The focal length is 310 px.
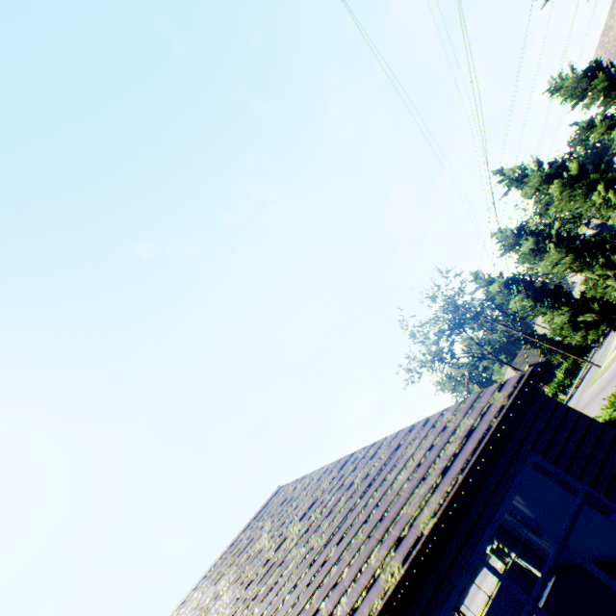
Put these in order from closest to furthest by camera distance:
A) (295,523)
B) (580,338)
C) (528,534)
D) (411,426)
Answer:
(411,426)
(295,523)
(528,534)
(580,338)

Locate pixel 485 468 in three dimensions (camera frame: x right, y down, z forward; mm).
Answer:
(2851, 2573, 4945)

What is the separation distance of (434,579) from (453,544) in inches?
22.5

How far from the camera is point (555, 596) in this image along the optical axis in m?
9.87

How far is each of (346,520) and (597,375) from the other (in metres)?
29.2

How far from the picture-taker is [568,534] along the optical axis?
455 cm

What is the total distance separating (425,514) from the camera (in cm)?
504

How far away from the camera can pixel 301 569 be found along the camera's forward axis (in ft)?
20.7

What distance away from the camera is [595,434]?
5199mm

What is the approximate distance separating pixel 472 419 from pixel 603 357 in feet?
102

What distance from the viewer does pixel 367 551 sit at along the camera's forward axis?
5.36 m

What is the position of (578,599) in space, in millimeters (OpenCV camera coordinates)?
(7450, 8006, 8469)

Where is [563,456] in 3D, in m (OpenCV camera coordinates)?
(4.25, 2.47, 5.12)

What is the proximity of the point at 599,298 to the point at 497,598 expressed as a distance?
78.6ft

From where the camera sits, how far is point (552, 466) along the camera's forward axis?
5059 millimetres

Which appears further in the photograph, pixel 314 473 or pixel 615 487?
pixel 314 473

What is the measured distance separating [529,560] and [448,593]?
1070 cm

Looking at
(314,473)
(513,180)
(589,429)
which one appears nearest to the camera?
(589,429)

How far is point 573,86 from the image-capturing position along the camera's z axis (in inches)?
664

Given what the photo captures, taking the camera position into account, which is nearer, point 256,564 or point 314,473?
point 256,564

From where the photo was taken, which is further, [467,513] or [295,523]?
[295,523]

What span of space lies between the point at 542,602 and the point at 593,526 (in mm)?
5939

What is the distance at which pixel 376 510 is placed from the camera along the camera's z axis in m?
6.00
